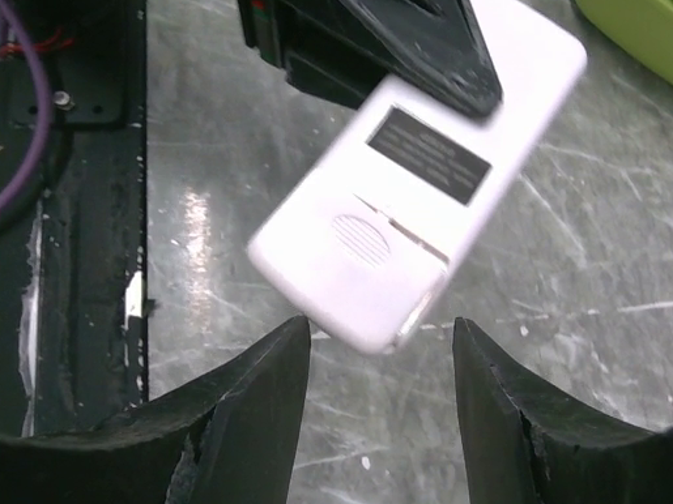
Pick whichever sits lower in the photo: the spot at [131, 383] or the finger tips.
the spot at [131, 383]

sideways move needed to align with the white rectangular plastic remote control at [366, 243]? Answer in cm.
left: 0.4

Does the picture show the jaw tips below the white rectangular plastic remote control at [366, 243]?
yes

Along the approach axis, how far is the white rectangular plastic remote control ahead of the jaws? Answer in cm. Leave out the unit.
2.0

